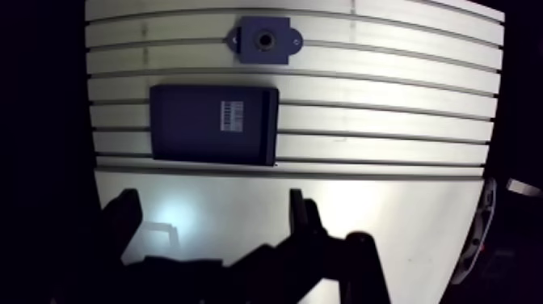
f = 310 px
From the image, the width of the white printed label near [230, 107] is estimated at 3.6 centimeters.
